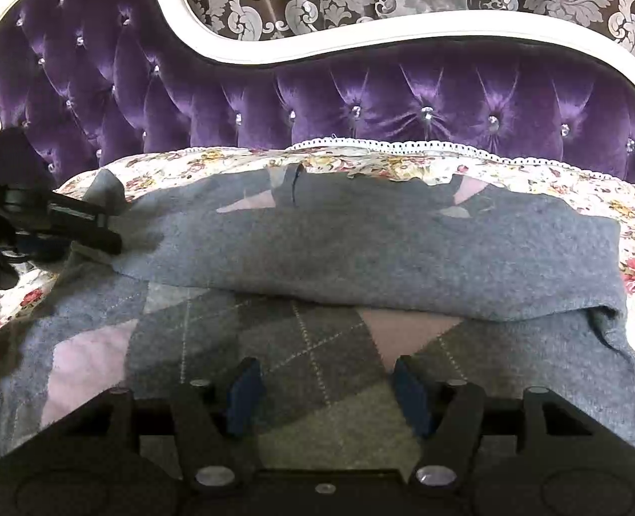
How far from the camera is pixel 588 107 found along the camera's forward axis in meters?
0.34

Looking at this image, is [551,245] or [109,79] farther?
[109,79]

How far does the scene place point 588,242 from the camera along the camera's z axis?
214mm

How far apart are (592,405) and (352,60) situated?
18.41 inches

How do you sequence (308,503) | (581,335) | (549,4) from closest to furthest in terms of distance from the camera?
1. (308,503)
2. (581,335)
3. (549,4)

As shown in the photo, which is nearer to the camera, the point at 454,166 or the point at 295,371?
the point at 295,371

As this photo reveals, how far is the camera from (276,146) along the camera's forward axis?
0.53m

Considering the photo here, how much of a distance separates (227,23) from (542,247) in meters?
0.57

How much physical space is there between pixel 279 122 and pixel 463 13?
0.30 metres

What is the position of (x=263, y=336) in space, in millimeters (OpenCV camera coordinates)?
(-25, 36, 171)

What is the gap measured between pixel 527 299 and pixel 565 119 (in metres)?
0.33

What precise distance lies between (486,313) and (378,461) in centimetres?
9.1

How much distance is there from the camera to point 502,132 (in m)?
0.40

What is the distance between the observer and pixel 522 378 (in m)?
0.13

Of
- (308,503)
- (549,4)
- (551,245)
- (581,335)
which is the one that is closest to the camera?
(308,503)

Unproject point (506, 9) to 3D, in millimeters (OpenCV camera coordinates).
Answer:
(244, -331, 367)

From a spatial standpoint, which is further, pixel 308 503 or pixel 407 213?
pixel 407 213

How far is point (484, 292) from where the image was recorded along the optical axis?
0.18 meters

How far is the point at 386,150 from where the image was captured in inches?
17.57

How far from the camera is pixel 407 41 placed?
418mm

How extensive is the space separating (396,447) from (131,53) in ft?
2.25

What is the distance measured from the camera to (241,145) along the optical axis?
55.1cm

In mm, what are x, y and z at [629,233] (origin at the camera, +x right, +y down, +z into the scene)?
(264, -25, 236)
